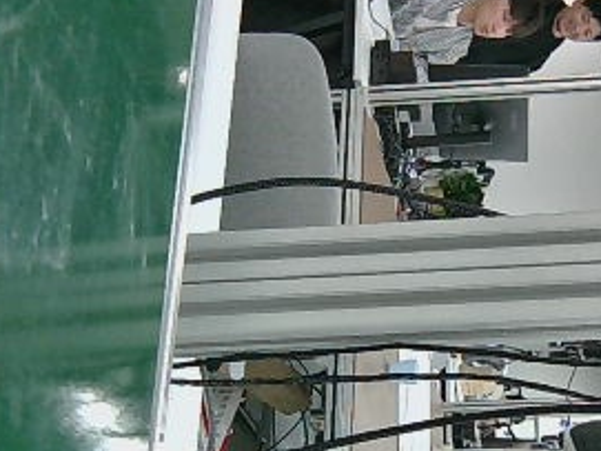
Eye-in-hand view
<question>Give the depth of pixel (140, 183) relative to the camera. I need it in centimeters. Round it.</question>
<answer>36 centimeters</answer>
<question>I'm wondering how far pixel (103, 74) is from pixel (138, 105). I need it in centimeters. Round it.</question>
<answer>3 centimeters</answer>
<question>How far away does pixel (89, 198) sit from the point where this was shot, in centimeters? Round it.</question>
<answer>32 centimeters</answer>
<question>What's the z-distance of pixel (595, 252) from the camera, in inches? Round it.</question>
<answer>19 inches</answer>
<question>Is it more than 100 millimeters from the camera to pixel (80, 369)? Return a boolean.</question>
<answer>true</answer>
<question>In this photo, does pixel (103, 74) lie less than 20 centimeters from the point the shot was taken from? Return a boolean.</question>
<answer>false</answer>
